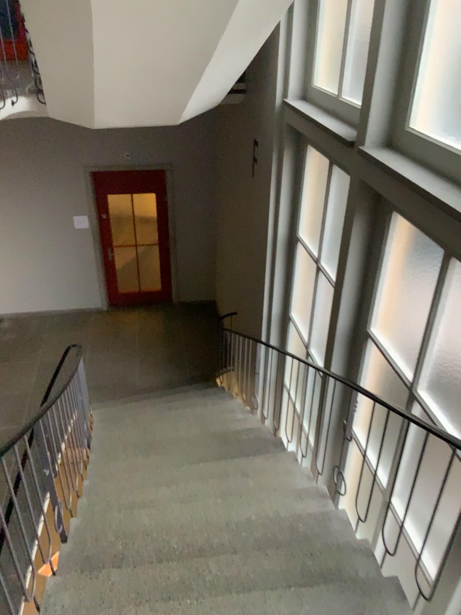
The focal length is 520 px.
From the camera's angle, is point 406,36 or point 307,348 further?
point 307,348

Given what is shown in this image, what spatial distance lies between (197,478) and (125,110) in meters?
2.96

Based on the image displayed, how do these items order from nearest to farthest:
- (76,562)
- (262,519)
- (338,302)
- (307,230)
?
(76,562) < (262,519) < (338,302) < (307,230)

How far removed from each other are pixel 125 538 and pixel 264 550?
0.76 metres

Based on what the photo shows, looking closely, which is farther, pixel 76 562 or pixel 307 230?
pixel 307 230

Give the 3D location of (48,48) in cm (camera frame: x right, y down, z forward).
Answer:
(-113, -157, 320)

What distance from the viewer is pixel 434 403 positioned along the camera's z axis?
8.97 feet

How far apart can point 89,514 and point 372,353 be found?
206 centimetres

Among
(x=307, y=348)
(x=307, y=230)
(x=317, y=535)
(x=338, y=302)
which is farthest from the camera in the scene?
(x=307, y=230)

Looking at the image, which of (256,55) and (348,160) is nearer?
(348,160)

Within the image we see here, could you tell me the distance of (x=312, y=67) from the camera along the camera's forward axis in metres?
4.12

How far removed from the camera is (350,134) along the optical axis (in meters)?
3.20

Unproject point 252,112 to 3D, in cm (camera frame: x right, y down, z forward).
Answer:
(21, -177, 487)

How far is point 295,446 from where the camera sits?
4168mm

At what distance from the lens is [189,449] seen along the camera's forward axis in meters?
4.45

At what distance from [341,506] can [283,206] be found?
270cm

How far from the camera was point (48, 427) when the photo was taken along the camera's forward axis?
9.49 feet

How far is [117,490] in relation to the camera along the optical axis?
11.6 feet

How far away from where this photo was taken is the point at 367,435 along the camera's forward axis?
3.17m

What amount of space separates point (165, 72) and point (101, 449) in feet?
10.1

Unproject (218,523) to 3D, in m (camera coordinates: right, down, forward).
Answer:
(-0.06, 1.28, 2.98)

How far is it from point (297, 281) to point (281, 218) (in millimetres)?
614

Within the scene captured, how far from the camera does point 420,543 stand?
7.72 ft
